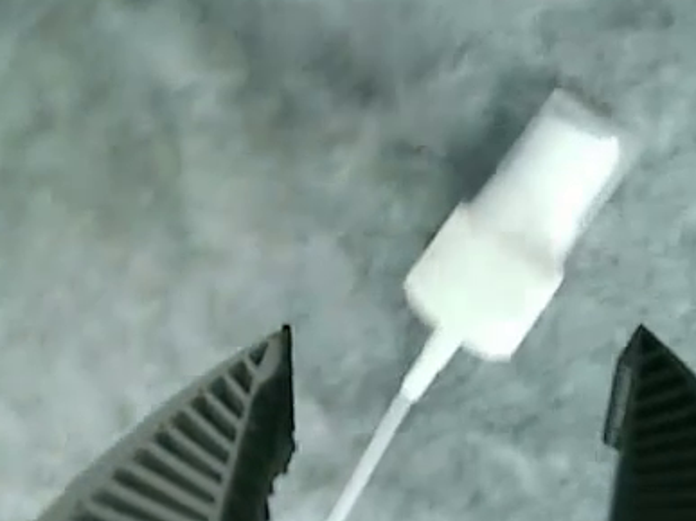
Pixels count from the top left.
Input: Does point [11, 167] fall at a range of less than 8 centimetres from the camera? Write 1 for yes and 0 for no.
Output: 0
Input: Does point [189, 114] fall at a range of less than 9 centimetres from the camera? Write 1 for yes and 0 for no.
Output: 0
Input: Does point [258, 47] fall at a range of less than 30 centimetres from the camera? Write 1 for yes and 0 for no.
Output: 1
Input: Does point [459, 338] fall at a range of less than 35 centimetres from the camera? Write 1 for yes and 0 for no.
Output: 1
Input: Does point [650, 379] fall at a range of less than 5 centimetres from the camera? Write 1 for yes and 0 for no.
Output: 0
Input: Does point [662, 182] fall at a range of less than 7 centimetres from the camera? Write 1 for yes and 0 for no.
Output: 0
